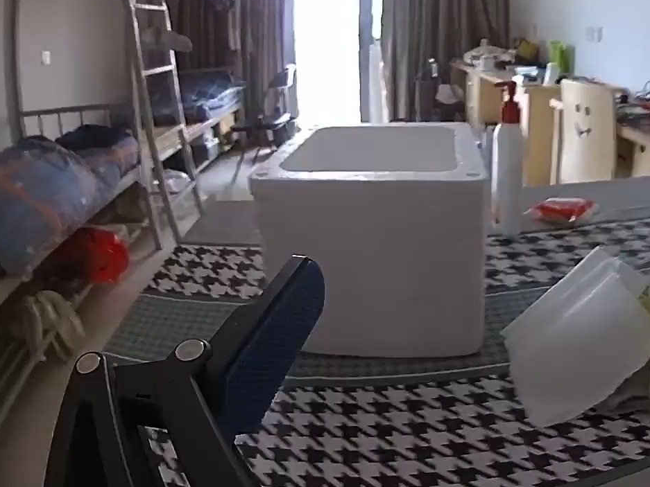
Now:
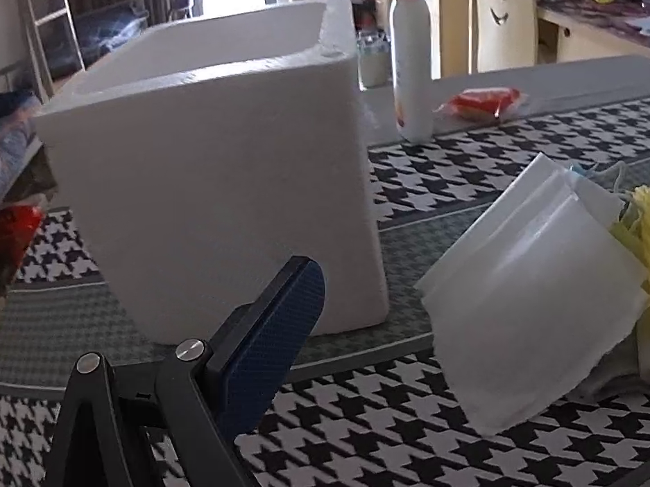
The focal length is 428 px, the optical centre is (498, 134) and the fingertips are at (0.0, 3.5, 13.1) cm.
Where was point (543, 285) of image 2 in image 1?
[585, 333]
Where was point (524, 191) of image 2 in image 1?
[582, 272]
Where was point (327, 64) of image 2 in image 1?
[468, 181]
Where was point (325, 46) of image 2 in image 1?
[465, 168]
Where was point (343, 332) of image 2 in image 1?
[444, 357]
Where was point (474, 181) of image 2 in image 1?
[551, 268]
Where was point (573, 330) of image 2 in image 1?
[605, 361]
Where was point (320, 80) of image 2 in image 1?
[462, 191]
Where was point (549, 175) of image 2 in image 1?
[601, 262]
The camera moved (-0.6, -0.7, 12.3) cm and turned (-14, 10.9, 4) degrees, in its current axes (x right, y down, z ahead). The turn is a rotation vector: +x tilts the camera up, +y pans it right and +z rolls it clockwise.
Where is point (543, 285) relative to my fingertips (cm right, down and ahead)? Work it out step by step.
Match in image 1: (585, 333)
Lens distortion: too large to triangulate
Estimated depth ≈ 20.6 cm
Right of the camera ≈ 2.3 cm
Down from the camera ≈ 7.7 cm
From the fingertips = (right, down, depth) - fingertips = (2.3, 7.7, 20.6) - (0.0, 3.5, 13.1) = (2.3, 4.2, 7.5) cm
Is that point where the fingertips would close? no
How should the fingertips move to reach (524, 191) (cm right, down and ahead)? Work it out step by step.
Match in image 1: (582, 272)
Lens distortion: too large to triangulate
Estimated depth ≈ 24.3 cm
Right of the camera = (x - centre x) · depth / focal length = (524 - 498) · 24.3 / 428 = 1.5 cm
Down from the camera = (y - centre y) · depth / focal length = (191 - 134) · 24.3 / 428 = 3.2 cm
From the fingertips = (right, down, depth) - fingertips = (1.5, 3.2, 24.3) - (0.0, 3.5, 13.1) = (1.5, -0.3, 11.2) cm
Is that point where the fingertips would close? no
